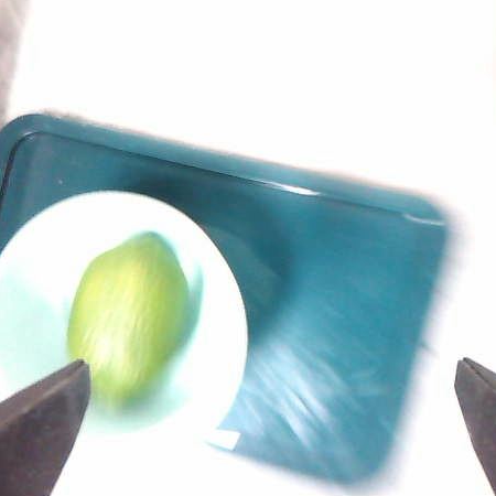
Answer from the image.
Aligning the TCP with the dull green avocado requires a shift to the left.
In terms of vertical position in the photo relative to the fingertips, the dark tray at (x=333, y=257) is further up.
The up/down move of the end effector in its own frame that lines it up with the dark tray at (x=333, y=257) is 2.5 cm down.
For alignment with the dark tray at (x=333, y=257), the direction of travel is right.
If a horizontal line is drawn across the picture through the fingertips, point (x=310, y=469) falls below it.
